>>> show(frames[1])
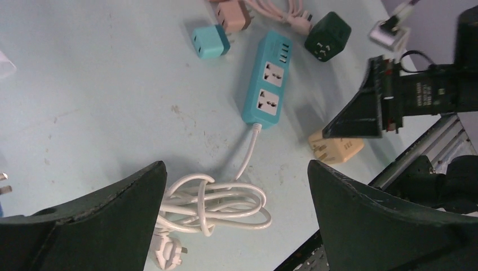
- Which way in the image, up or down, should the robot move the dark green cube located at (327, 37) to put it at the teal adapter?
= down
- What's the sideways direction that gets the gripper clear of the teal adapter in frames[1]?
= left
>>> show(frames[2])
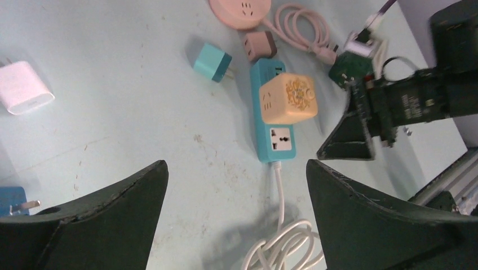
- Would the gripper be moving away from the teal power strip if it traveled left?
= Yes.
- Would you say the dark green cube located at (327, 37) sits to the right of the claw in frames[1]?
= Yes.
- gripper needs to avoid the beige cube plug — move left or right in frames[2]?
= left
